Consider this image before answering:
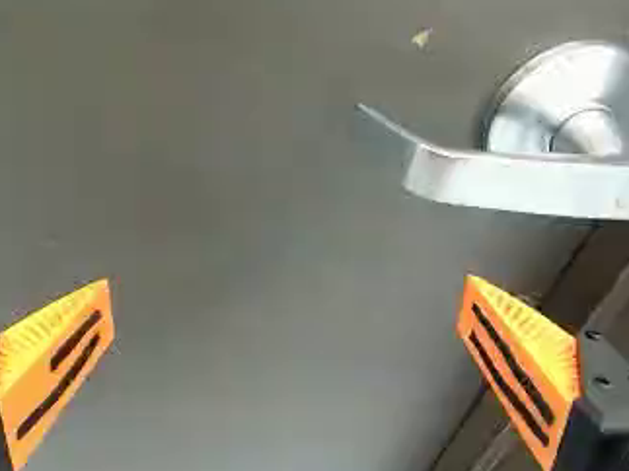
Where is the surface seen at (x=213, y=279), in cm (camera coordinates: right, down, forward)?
(-6.6, 2.8, 29.8)

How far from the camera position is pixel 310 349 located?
0.356 m

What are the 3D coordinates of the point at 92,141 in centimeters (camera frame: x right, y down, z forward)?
(-11.4, -4.8, 22.6)

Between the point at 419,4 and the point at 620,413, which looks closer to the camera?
the point at 620,413

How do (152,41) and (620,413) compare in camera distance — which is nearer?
(620,413)

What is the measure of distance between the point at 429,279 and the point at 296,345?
0.350 ft

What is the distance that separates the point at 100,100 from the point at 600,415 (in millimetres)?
224

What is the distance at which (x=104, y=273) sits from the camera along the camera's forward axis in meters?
0.282

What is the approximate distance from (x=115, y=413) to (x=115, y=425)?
17 millimetres

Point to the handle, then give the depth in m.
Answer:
[515,181], 0.195 m

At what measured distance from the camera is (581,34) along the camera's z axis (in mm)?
231

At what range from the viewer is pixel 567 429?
0.425 ft

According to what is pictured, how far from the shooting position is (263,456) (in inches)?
17.41

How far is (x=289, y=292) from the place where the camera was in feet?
1.034

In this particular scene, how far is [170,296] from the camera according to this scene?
30.2cm

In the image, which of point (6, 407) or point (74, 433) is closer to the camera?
point (6, 407)

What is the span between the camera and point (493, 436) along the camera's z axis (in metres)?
0.407

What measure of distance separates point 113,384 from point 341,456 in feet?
0.740
